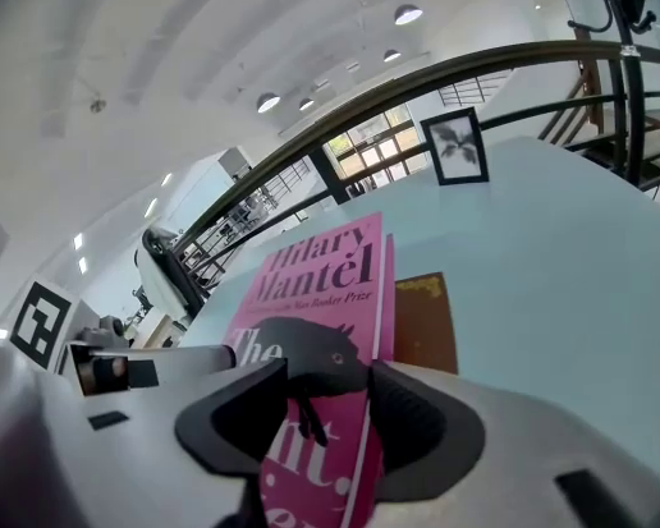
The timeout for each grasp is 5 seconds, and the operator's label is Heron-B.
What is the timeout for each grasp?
The timeout for each grasp is 5 seconds.
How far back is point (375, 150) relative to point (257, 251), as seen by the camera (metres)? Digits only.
5.79
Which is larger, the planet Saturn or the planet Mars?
Saturn is much larger than Mars.
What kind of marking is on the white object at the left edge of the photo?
It has a black and white square marker pattern made of blocky shapes.
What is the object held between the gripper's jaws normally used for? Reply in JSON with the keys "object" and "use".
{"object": "book", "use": "reading"}
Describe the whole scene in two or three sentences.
A gripper with dark jaws is holding a pink book over a pale blue tabletop, with a brown item lying behind it and a small framed picture standing further back. Beyond a dark railing is a bright indoor space with white walls and ceiling lamps.
